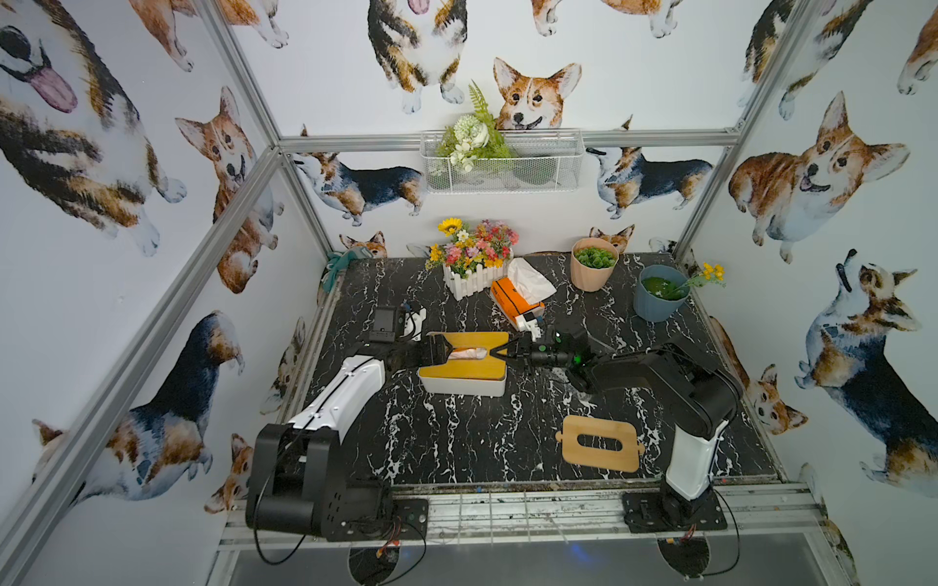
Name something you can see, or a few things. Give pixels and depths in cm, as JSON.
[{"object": "blue pot with yellow flowers", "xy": [661, 291], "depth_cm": 105.5}, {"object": "white flower green fern bouquet", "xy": [474, 141], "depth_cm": 79.0}, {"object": "peach pot with succulent", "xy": [593, 260], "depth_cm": 104.8}, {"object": "white fence flower planter", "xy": [477, 256], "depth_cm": 103.2}, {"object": "teal cloth in corner", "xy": [335, 259], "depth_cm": 120.8}, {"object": "wooden tissue box lid", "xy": [626, 458], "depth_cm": 84.0}]
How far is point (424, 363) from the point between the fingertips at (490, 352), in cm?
16.0
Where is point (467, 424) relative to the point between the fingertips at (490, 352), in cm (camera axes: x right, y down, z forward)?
-5.6, 17.8, 2.0
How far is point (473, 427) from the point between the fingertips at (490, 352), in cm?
19.0
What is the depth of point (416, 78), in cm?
85.3
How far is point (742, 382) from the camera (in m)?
0.994
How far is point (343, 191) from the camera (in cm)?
106.6
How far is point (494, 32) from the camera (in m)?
0.788
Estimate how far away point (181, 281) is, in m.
0.627
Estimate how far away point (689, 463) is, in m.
0.593
